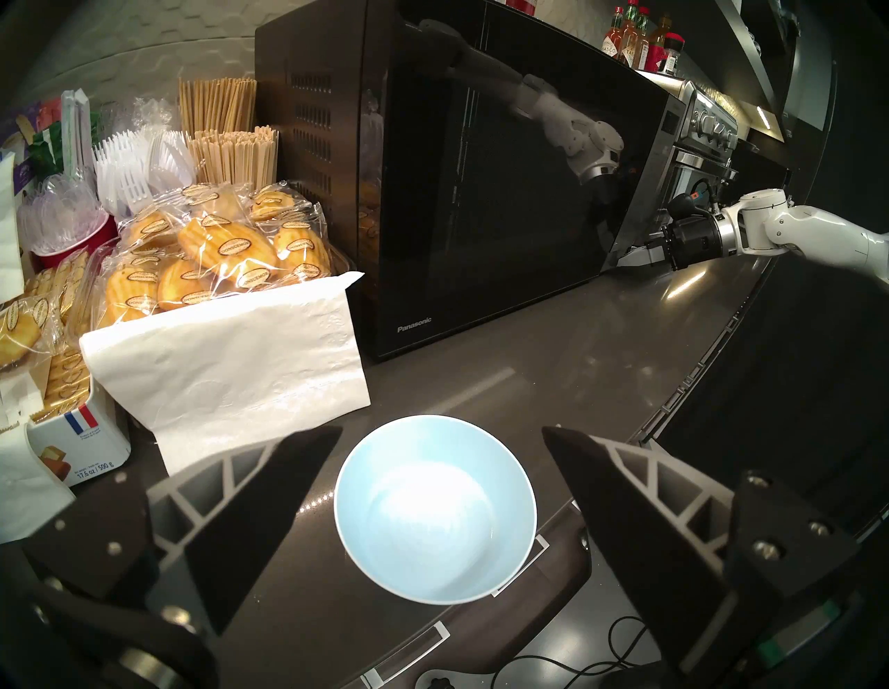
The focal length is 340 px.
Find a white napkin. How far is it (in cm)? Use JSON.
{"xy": [231, 366], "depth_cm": 21.3}
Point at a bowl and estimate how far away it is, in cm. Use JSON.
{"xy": [435, 510], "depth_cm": 22.9}
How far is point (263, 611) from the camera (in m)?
0.167
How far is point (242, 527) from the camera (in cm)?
7.0
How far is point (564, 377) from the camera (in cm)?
36.2
